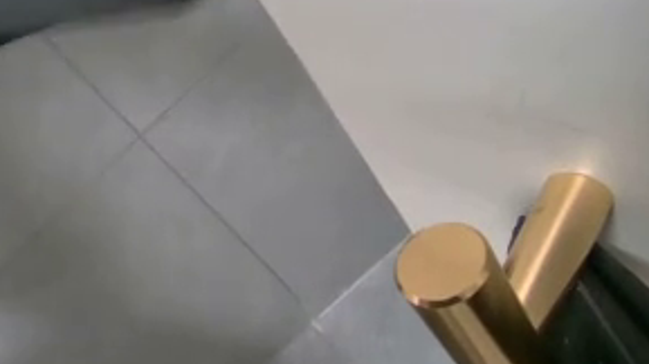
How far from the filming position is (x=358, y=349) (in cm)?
90.2

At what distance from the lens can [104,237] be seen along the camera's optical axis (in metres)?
0.693

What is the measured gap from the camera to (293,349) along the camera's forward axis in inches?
36.23

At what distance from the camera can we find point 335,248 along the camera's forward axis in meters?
0.835

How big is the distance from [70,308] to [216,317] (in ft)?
0.559

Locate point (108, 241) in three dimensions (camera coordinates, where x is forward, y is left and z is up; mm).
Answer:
(697, 210, -57)

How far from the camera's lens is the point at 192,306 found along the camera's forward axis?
2.606 ft

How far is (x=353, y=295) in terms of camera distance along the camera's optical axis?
0.897 metres

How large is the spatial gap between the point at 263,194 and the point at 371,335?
0.260 meters

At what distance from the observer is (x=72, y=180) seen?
2.105ft

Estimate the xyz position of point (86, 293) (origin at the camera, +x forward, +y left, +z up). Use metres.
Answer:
(0.725, 0.244, -0.113)

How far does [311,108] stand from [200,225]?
15.6cm

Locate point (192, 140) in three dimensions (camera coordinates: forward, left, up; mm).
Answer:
(674, 122, 38)

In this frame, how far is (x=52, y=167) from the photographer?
62.6 centimetres

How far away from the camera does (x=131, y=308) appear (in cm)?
76.2
